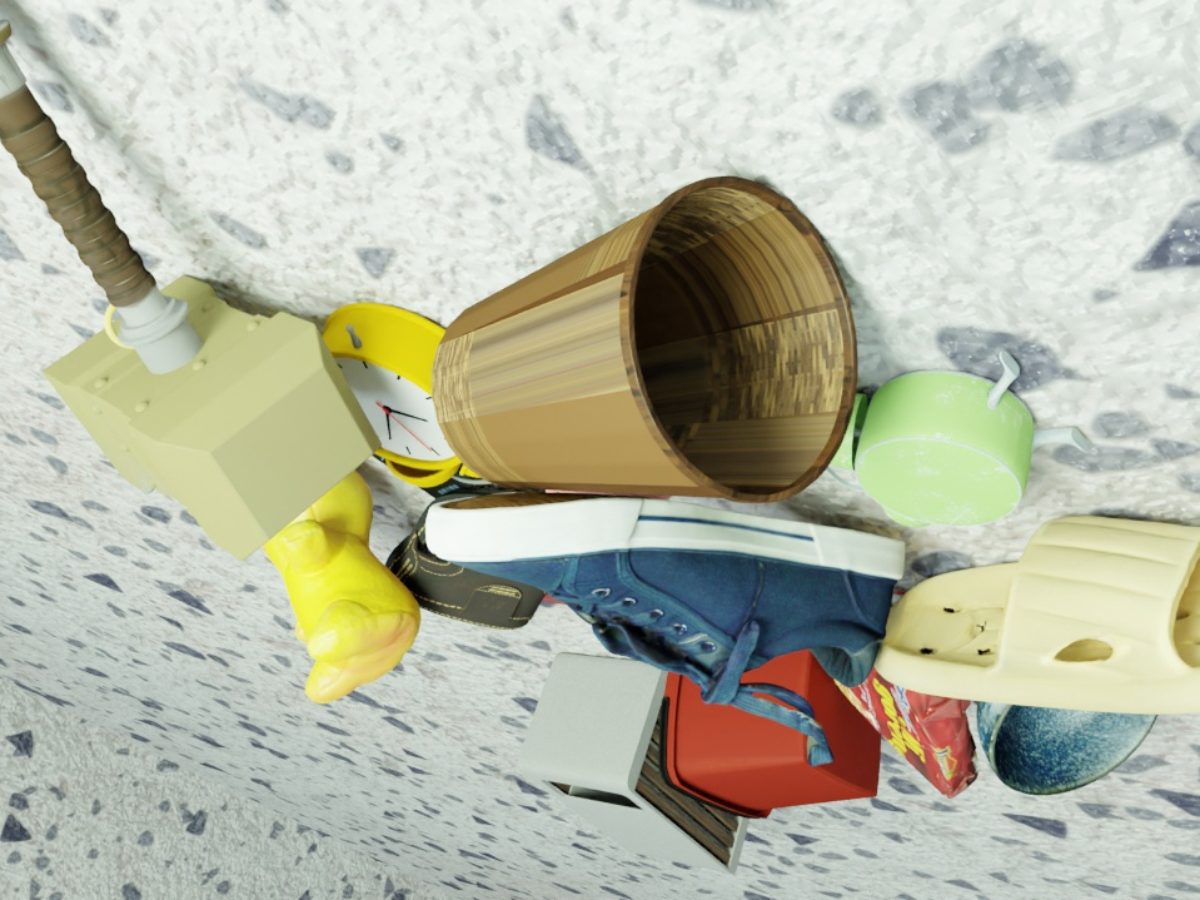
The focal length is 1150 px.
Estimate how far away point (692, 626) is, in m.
0.548
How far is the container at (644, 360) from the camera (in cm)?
52.5
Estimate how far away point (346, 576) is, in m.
0.769
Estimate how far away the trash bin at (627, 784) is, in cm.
107.0
